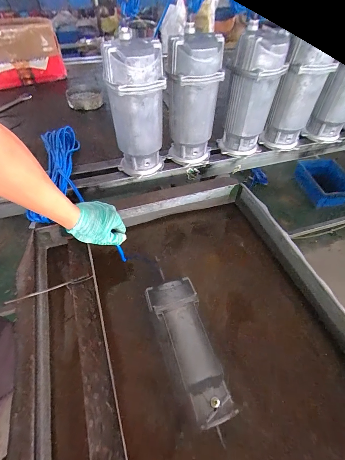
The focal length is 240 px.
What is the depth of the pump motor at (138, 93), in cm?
59.6
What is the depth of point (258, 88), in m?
0.61
